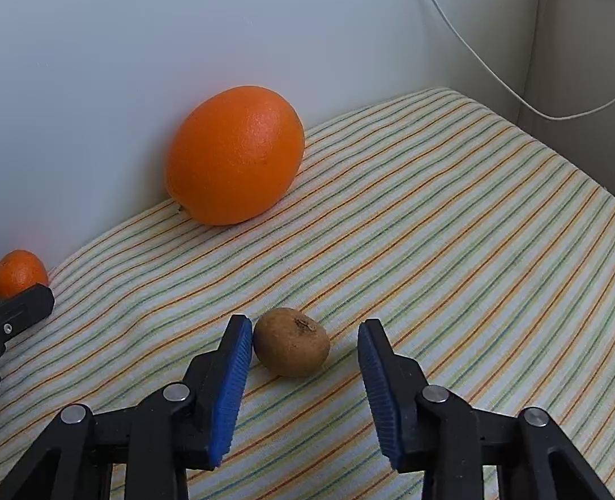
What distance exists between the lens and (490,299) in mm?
130

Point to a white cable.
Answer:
(469, 46)

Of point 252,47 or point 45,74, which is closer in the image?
point 45,74

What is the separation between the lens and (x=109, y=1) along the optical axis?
4.31 inches

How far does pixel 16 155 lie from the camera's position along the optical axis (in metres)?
0.130

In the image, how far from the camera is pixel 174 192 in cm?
16.0

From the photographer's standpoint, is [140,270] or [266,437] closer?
[266,437]

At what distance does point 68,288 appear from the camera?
0.537 feet

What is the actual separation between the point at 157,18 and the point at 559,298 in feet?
0.736

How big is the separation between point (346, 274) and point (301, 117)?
115 mm

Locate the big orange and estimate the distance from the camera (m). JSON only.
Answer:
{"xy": [236, 155], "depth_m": 0.145}

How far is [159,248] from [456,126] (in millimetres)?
196

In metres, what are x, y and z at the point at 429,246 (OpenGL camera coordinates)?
(0.055, 0.001, -0.151)

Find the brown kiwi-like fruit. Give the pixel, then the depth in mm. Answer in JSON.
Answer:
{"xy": [293, 342], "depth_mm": 115}

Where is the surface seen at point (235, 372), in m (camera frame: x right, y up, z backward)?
(-0.019, -0.033, -0.089)

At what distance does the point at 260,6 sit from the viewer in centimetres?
14.9

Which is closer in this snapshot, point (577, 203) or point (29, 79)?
point (29, 79)

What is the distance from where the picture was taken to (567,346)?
110mm

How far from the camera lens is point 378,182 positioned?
7.06 inches
